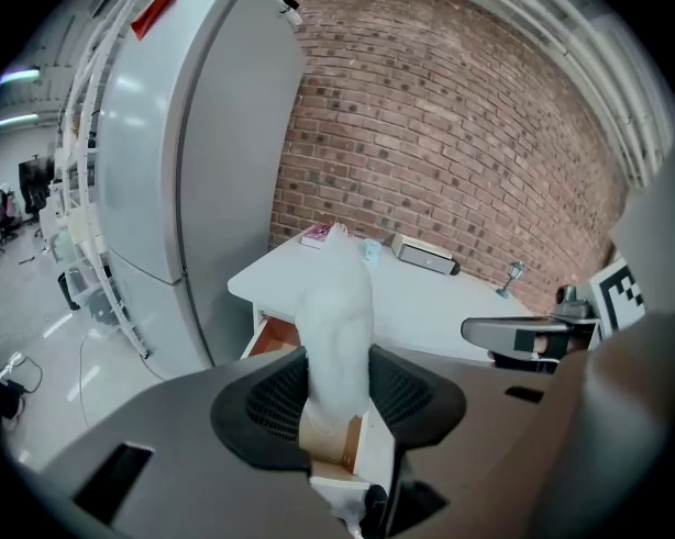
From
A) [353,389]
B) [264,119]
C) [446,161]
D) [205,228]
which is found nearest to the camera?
[353,389]

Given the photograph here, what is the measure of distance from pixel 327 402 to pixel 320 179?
0.80 meters

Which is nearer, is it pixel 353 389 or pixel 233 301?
pixel 353 389

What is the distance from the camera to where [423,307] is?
0.38 m

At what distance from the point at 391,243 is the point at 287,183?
585mm

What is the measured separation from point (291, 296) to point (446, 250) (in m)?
0.82

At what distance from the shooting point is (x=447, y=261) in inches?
24.00

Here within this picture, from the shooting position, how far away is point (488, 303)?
505 mm

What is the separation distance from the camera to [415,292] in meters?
0.43

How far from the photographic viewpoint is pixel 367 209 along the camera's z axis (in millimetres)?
740

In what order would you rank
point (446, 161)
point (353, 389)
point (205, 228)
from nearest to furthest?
point (353, 389)
point (205, 228)
point (446, 161)

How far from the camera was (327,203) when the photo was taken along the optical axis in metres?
0.75

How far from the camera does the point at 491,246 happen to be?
28.50 inches

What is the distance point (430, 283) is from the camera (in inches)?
20.39

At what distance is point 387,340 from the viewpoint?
259mm

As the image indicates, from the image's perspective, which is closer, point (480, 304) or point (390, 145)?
point (480, 304)

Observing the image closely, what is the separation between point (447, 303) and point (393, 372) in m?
0.47

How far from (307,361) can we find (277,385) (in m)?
0.03

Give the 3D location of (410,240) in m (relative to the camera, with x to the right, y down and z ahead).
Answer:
(0.325, -0.127, 0.698)

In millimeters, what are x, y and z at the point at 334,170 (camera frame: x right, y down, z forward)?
(-12, -447, 683)

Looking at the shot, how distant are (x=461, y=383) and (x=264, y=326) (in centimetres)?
42.0

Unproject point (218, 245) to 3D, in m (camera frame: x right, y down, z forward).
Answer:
(-0.355, -0.071, 0.430)

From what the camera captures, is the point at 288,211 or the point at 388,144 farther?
the point at 288,211
